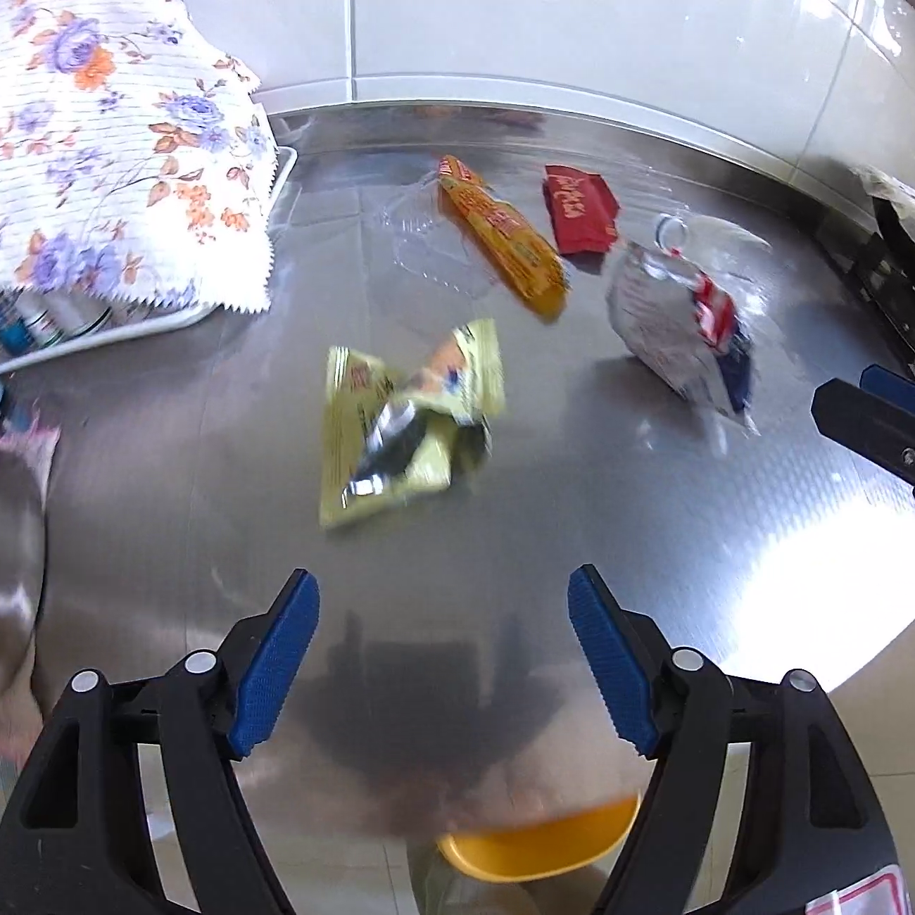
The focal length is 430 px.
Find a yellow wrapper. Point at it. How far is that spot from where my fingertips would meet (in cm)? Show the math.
Where the fingertips would meet: at (442, 574), depth: about 13.1 cm
Yellow wrapper: at (459, 388), depth: about 15.2 cm
Ahead = object depth - fingertip depth = 15.2 - 13.1 = 2.1 cm
Right of the fingertips: about 0.6 cm
Down from the fingertips: about -6.1 cm
Distance = sqrt(ahead^2 + right^2 + down^2) = sqrt(2.1^2 + 0.6^2 + (-6.1)^2) = 6.5 cm
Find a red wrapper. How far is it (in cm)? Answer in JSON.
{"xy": [581, 201], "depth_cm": 27.8}
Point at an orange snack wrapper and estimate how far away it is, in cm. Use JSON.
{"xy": [518, 249], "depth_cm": 23.5}
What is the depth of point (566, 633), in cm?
15.4
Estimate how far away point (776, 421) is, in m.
0.210
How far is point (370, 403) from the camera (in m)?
0.166
